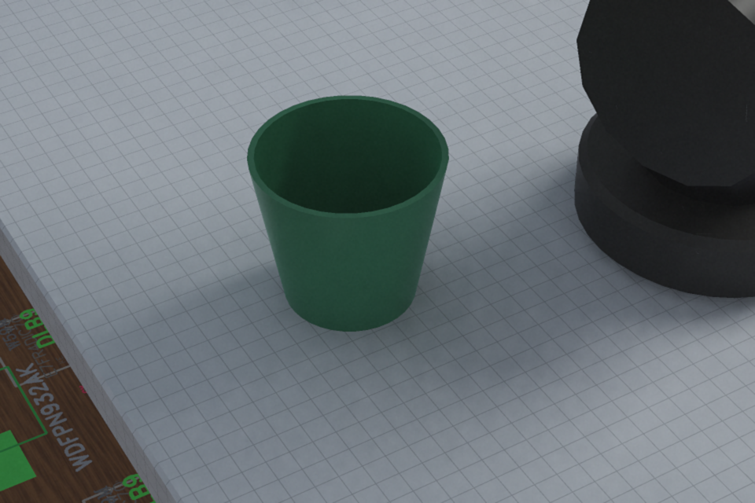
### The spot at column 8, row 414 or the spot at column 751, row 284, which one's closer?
spot at column 751, row 284

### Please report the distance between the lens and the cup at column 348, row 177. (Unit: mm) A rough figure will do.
762

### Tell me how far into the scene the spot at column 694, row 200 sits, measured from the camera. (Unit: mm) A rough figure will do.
753

